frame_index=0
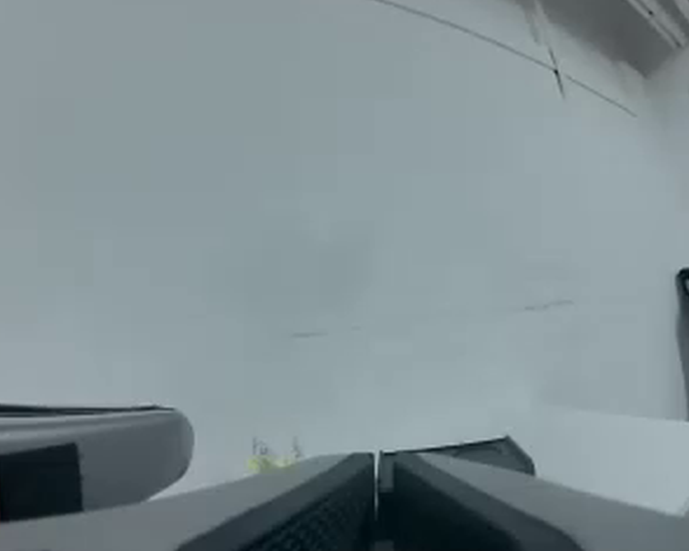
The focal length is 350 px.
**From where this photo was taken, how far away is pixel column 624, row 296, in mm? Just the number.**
1219

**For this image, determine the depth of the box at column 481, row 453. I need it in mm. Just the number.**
517

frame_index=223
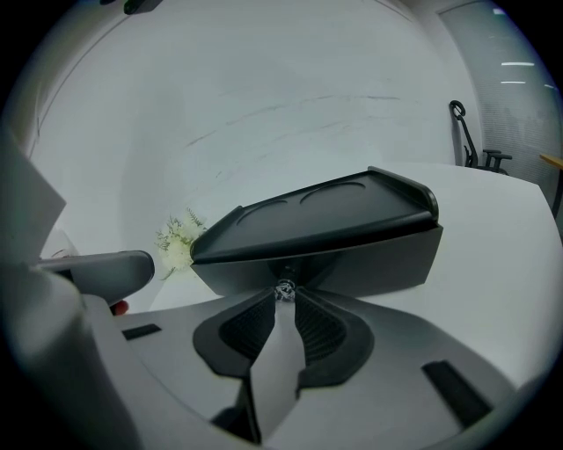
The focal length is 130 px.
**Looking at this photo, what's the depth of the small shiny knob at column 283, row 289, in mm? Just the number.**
107

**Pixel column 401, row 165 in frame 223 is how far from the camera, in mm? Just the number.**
356

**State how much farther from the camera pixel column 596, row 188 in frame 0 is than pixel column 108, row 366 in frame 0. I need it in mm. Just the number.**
656

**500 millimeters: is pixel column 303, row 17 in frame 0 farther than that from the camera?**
yes

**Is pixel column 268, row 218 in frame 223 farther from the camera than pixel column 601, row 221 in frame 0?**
no

